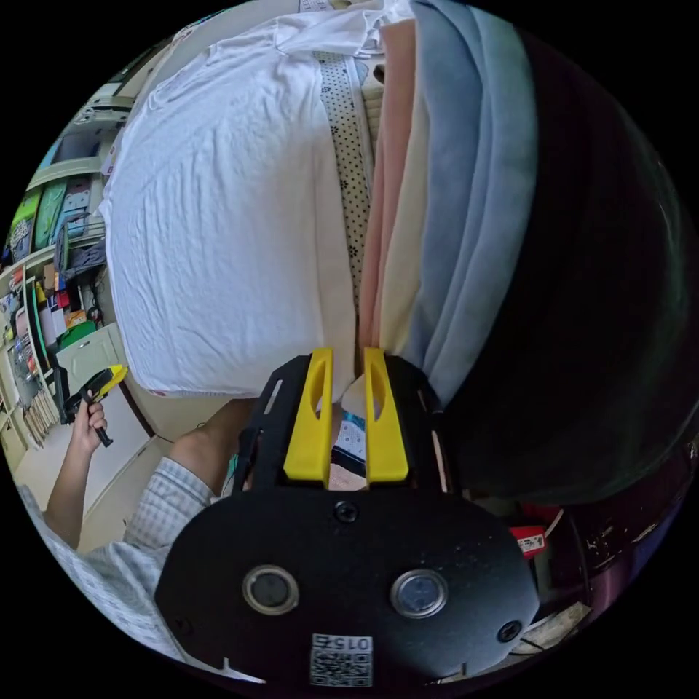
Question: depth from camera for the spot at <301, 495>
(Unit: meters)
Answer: Approx. 0.048 m.

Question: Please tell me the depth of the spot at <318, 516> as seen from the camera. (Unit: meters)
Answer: Approx. 0.043 m.

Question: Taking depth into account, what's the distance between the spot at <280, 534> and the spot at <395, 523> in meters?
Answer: Approx. 0.029 m.

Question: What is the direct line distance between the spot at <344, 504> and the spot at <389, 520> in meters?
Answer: Approx. 0.013 m.

